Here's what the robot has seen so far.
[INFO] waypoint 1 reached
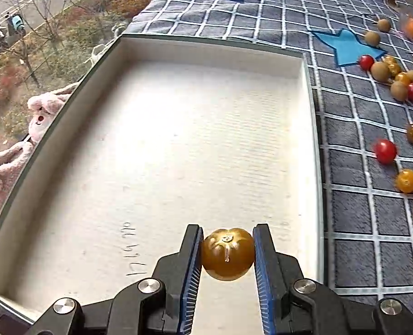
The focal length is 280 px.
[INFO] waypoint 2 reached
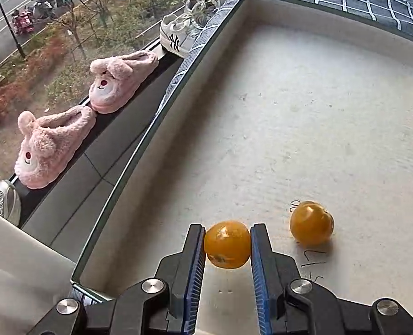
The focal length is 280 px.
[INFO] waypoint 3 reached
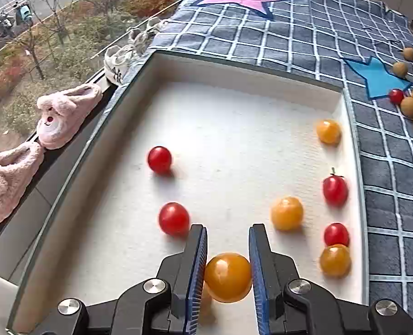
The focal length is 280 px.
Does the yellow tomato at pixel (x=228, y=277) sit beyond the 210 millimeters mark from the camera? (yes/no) No
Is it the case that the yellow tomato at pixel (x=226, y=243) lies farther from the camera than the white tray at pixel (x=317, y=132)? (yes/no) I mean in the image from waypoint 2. No
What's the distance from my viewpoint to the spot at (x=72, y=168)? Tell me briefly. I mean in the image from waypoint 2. The spot at (x=72, y=168) is at a depth of 693 millimeters.
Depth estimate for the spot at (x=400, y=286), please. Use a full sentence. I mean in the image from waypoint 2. The distance from the camera to the spot at (x=400, y=286) is 119 millimeters.
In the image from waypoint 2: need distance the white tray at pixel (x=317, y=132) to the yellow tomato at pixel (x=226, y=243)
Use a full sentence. The distance from the white tray at pixel (x=317, y=132) to the yellow tomato at pixel (x=226, y=243) is 111 millimeters.
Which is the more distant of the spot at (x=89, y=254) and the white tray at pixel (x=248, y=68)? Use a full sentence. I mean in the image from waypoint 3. As for the spot at (x=89, y=254) and the white tray at pixel (x=248, y=68), the farther away is the white tray at pixel (x=248, y=68).
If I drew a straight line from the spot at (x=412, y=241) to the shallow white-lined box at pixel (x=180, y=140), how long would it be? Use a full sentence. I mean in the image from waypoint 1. The shallow white-lined box at pixel (x=180, y=140) lies at a distance from the spot at (x=412, y=241) of about 214 millimeters.
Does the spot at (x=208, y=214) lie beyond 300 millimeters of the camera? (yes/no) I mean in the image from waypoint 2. No
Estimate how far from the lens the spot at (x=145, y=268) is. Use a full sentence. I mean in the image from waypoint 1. The camera sees the spot at (x=145, y=268) at a depth of 172 millimeters.
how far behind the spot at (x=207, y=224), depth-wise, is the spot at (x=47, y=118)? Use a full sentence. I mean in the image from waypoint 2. The extra depth of the spot at (x=47, y=118) over the spot at (x=207, y=224) is 461 millimeters.
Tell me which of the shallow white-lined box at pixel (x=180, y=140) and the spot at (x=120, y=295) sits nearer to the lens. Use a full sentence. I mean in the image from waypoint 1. Of the shallow white-lined box at pixel (x=180, y=140) and the spot at (x=120, y=295), the camera is closer to the spot at (x=120, y=295).
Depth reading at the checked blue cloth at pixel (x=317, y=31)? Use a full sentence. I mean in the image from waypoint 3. The checked blue cloth at pixel (x=317, y=31) lies at roughly 398 millimeters from the camera.
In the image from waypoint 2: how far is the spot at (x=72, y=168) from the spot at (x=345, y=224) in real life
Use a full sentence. The spot at (x=72, y=168) lies at a distance from the spot at (x=345, y=224) of about 702 millimeters.
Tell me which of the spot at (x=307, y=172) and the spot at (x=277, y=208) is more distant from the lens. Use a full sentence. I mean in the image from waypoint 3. Ranking the spot at (x=307, y=172) and the spot at (x=277, y=208) by depth, the farther comes out as the spot at (x=307, y=172).
